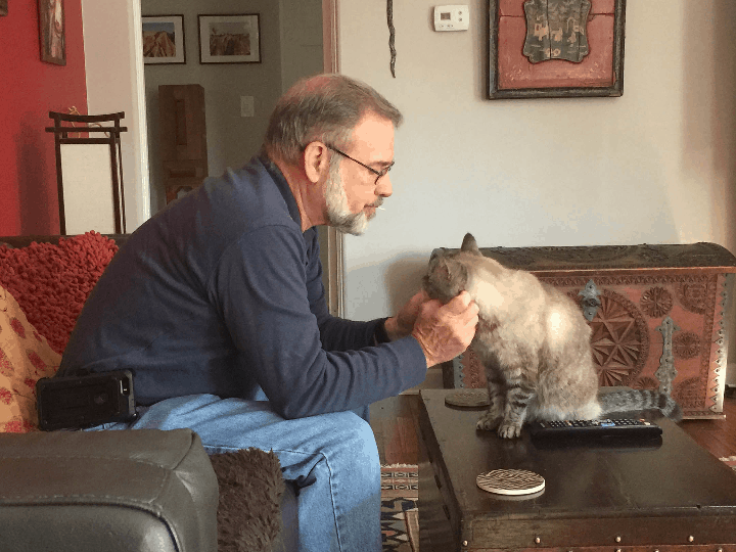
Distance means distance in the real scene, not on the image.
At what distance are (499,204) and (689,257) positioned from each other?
0.85m

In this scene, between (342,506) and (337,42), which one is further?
(337,42)

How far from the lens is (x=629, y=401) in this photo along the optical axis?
1.55m

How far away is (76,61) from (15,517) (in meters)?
3.54

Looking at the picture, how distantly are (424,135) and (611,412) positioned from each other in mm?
1882

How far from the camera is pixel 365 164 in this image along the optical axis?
1423mm

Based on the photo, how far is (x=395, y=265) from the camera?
3209mm

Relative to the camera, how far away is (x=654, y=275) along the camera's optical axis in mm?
2729

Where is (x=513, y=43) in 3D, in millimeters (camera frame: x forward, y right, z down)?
(3045, 659, -1052)

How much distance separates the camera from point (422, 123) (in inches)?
123

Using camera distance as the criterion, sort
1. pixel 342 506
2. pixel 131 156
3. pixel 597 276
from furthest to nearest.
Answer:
1. pixel 131 156
2. pixel 597 276
3. pixel 342 506

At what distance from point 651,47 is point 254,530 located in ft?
9.70

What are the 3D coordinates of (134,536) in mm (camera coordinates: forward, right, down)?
(557, -193, 215)

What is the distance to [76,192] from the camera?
3080 millimetres

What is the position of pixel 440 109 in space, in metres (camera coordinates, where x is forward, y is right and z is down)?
(3.12, 0.33, -0.77)

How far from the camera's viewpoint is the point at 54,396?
121cm

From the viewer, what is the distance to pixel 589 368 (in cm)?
149

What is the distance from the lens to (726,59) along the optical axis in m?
3.07

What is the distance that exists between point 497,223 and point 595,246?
466mm

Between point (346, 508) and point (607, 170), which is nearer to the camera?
point (346, 508)

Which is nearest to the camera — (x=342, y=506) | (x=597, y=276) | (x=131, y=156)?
(x=342, y=506)

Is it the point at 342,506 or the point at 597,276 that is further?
the point at 597,276

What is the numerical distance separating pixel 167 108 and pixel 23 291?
3956mm
